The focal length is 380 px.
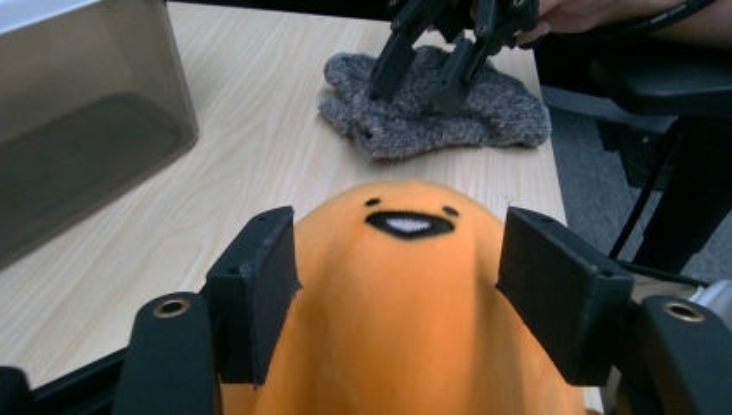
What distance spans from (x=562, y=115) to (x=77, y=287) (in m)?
1.528

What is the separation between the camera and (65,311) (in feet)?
0.678

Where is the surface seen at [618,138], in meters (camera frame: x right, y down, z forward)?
(0.888, -0.244, 1.315)

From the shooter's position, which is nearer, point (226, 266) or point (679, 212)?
point (226, 266)

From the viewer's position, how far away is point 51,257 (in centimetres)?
22.8

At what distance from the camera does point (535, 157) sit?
0.295 m

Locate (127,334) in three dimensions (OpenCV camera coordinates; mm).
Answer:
(-127, 68, 199)

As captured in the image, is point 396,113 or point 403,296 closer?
point 403,296

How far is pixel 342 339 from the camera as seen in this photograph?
9.5 cm

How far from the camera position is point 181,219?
24.9cm

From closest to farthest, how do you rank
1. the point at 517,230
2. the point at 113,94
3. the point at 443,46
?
the point at 517,230, the point at 113,94, the point at 443,46

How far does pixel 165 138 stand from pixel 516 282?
265 millimetres

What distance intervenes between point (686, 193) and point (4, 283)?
58.3cm

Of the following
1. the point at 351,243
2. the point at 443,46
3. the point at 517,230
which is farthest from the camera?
the point at 443,46

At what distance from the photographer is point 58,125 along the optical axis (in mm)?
207

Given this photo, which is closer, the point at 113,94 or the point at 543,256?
the point at 543,256

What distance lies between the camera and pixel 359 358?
0.091 metres

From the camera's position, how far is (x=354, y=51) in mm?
396

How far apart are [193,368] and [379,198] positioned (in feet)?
0.293

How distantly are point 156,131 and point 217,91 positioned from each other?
0.100 metres

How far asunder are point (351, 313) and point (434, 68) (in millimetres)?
252

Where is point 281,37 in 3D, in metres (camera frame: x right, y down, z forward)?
(-0.092, -0.187, 0.413)

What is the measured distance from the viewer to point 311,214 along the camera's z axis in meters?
0.140
